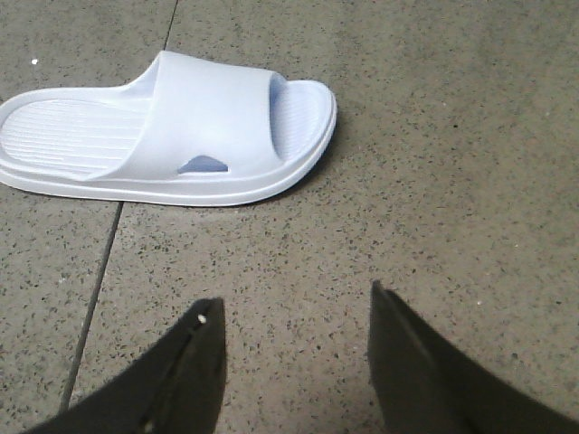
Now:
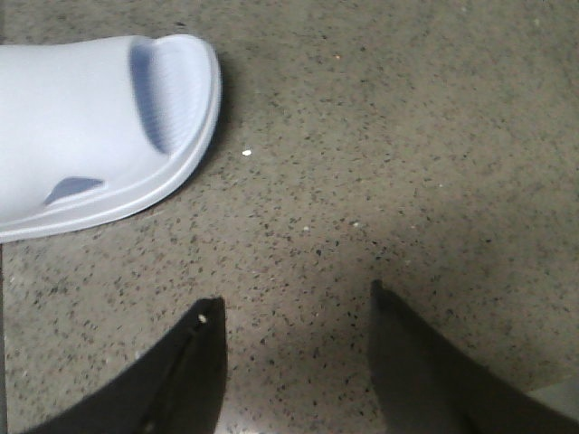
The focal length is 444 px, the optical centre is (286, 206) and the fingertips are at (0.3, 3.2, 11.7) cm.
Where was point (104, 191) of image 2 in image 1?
[226, 175]
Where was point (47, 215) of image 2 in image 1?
[175, 183]
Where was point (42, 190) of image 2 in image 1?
[181, 159]
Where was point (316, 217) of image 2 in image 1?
[397, 245]
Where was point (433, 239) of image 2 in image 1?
[507, 289]
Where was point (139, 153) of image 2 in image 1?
[262, 152]
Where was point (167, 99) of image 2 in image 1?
[289, 125]
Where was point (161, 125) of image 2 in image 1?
[280, 143]
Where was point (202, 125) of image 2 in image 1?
[315, 145]
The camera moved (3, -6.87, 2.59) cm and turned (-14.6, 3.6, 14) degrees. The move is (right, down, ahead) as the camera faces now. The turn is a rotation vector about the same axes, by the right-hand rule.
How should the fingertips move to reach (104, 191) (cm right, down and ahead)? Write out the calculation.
Match in image 1: (226, 175)
Lens distortion: small
Corrected for the turn = (226, 175) rotated by (14.6, -3.6, -14) degrees = (173, 77)
Disparity in y = 77 − 191 = -114 px
Pixels from centre = 77 − 206 = -129 px
Depth = (focal length × move down − pixels from centre × move ahead) ÷ disparity = (444 × (-6.87) − (-129) × 2.59) ÷ (-114) = (-3050.28 − (-334.11)) ÷ (-114) = -2716.17 ÷ (-114) = 23.8 cm
Right of the camera = (x − centre x) × depth ÷ focal length = (104 − 286) × 23.8 ÷ 444 = -9.8 cm
Down from the camera = (y − centre y) × depth ÷ focal length = (191 − 206) × 23.8 ÷ 444 = -0.8 cm
Offset = (right, down, depth) − fingertips = (-9.8, -0.8, 23.8) − (0.3, 3.2, 11.7) = (-10.1, -4.0, 12.1) cm
Is that point where the fingertips would close? no
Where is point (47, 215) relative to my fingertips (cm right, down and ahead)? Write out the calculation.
Match in image 1: (175, 183)
Lens distortion: small
Corrected for the turn = (175, 183) rotated by (14.6, -3.6, -14) degrees = (123, 99)
Disparity in y = 99 − 215 = -116 px
Pixels from centre = 99 − 206 = -107 px
Depth = (focal length × move down − pixels from centre × move ahead) ÷ disparity = (444 × (-6.87) − (-107) × 2.59) ÷ (-116) = (-3050.28 − (-277.13)) ÷ (-116) = -2773.15 ÷ (-116) = 23.9 cm
Right of the camera ≈ -12.7 cm
Down from the camera ≈ 0.5 cm
Offset = (right, down, depth) − fingertips = (-12.7, 0.5, 23.9) − (0.3, 3.2, 11.7) = (-13.0, -2.7, 12.2) cm
Is that point where the fingertips would close? no
